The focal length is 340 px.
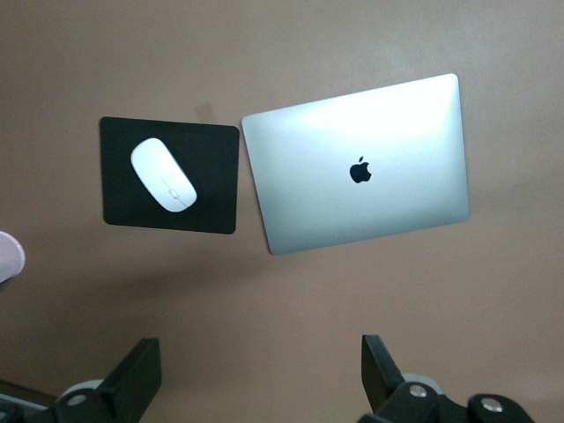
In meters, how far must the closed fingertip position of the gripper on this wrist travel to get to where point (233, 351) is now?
0.447

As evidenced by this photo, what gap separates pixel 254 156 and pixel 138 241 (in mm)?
227

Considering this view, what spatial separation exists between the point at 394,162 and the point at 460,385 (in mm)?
400

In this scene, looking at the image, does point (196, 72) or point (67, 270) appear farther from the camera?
point (67, 270)

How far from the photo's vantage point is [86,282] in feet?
1.812

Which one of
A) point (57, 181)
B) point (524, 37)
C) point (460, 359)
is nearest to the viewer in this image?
point (524, 37)

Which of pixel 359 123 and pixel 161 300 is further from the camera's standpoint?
pixel 161 300

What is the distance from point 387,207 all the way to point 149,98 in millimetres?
378

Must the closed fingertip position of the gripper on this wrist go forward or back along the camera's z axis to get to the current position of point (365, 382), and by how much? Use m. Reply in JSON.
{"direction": "back", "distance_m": 0.021}

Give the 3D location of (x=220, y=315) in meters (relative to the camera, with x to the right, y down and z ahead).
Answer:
(-0.105, 0.163, 0.558)

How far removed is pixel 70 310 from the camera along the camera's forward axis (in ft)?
1.853

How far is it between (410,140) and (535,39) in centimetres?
20.4

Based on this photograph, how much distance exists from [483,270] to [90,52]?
660mm

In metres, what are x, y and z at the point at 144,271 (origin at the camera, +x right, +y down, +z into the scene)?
(-0.225, 0.090, 0.545)

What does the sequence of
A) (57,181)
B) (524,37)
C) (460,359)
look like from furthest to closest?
(460,359) > (57,181) > (524,37)

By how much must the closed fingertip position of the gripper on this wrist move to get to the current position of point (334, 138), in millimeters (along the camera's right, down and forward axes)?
(81, -171, 319)

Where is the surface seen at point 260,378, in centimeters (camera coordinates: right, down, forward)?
(-4.2, 28.0, 58.3)

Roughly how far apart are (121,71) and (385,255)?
46.9 cm

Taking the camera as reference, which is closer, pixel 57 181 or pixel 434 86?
pixel 434 86

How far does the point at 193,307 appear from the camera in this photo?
55.6 centimetres

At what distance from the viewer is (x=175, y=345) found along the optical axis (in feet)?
1.882

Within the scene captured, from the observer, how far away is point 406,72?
1.526ft

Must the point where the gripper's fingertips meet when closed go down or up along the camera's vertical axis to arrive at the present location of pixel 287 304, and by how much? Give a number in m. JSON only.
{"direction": "down", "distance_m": 0.081}

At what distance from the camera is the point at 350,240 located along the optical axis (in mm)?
517

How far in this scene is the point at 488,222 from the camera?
0.509m

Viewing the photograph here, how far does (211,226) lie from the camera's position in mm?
524

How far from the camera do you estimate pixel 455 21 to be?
1.472 feet
